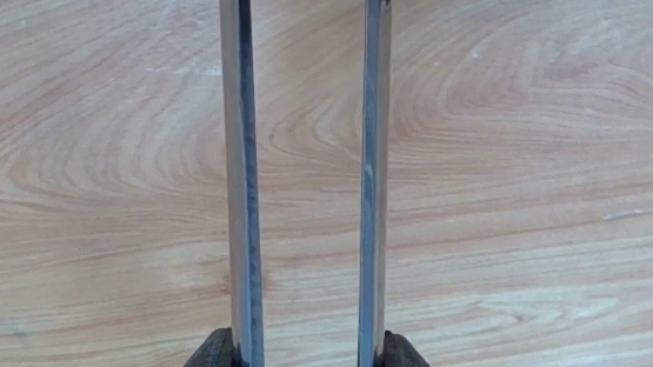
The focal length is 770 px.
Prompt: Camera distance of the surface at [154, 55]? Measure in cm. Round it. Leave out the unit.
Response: 23

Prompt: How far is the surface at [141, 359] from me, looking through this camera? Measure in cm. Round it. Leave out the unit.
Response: 28

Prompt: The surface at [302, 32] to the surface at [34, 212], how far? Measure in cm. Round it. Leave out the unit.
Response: 11

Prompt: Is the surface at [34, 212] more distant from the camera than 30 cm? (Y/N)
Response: N

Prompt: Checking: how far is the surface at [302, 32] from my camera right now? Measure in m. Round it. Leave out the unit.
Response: 0.23

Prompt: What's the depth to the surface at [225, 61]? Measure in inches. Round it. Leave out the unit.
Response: 9

